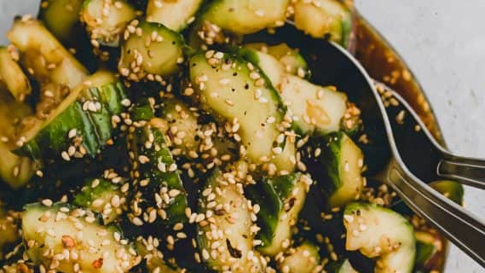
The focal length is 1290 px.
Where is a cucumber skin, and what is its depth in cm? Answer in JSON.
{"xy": [78, 123], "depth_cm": 38.8}
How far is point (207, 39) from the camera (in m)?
0.404
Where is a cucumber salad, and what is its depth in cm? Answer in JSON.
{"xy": [184, 221], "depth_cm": 39.2}
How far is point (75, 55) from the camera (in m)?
0.417
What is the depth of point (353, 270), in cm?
40.5
